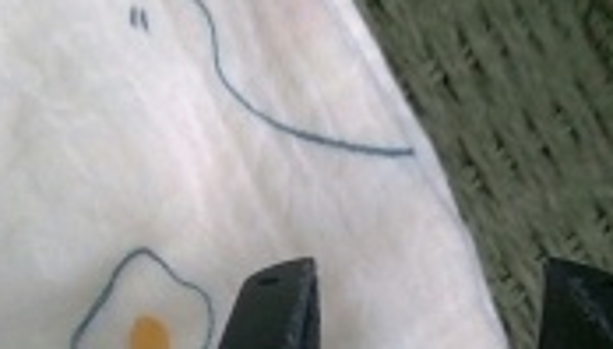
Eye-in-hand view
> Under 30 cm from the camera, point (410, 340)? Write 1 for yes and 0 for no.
1
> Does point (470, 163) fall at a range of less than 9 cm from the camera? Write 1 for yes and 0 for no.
0
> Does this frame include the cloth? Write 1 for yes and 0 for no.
1
